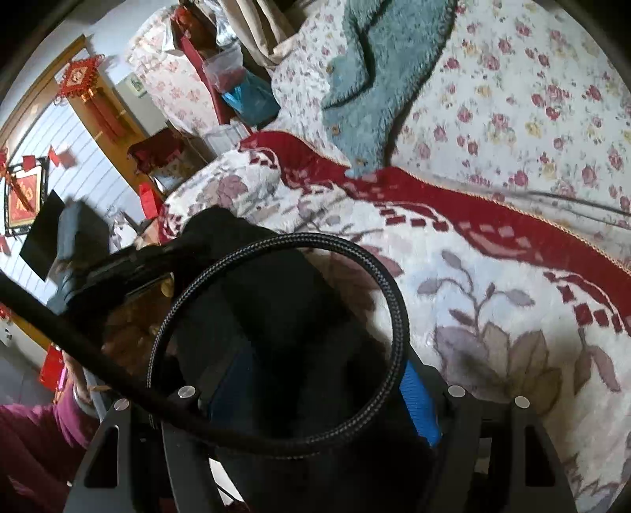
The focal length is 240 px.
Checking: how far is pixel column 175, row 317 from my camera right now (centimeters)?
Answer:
10.7cm from the camera.
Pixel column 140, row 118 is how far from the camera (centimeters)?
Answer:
118.3cm, roughly.
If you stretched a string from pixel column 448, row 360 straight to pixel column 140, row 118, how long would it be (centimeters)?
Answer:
About 222.9cm apart.
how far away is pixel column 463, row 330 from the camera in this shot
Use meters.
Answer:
About 0.180m.
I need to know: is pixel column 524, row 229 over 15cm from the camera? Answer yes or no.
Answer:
yes
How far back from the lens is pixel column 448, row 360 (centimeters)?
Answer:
It's roughly 16.9cm from the lens.
